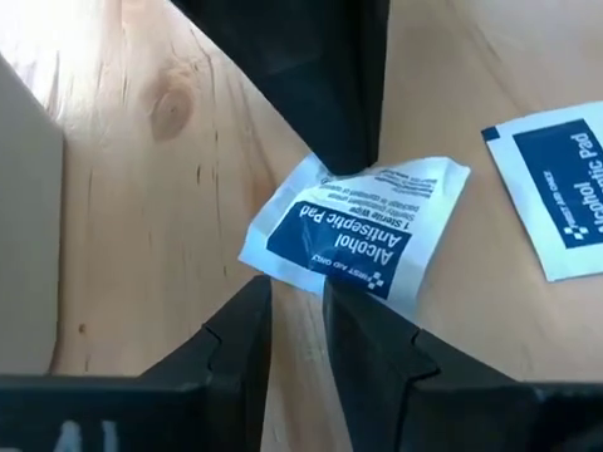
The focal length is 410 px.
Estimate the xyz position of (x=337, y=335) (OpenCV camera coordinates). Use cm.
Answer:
(0.8, 2.5, 9.2)

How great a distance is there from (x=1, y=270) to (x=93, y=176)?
0.176 ft

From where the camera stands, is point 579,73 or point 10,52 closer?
point 579,73

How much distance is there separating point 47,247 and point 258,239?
0.069 m

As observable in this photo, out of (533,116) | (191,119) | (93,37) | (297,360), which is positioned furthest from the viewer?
(93,37)

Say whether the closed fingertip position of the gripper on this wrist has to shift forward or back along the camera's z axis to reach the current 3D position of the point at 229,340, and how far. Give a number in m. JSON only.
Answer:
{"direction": "back", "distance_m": 0.041}

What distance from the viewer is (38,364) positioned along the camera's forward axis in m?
0.109

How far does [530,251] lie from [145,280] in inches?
4.30

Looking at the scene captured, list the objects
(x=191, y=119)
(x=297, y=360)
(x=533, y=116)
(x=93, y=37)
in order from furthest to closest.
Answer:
1. (x=93, y=37)
2. (x=191, y=119)
3. (x=533, y=116)
4. (x=297, y=360)

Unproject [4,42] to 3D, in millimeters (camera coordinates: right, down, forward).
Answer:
(-151, -94, 194)

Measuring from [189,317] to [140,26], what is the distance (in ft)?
0.457

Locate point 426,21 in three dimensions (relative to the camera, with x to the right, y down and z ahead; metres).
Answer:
(0.045, -0.074, 0.152)

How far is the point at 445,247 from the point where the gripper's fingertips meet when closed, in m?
0.041

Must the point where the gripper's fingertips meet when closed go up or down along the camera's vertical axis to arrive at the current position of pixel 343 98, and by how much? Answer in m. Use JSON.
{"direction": "up", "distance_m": 0.053}

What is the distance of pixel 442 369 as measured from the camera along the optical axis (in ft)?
0.207

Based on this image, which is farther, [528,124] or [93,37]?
[93,37]

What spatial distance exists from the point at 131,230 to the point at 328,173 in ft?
0.222

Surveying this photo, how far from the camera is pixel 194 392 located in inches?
1.33

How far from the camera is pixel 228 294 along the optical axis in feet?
0.384

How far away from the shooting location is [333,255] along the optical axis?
4.42 inches

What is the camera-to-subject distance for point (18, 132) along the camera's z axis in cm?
12.3

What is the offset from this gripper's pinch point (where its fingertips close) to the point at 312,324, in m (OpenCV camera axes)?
(0.002, 0.006, 0.000)

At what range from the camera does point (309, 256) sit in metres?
0.115

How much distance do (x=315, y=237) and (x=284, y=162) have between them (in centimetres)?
3.2

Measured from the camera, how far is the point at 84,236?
0.133 metres

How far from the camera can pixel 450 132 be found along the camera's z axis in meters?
0.130
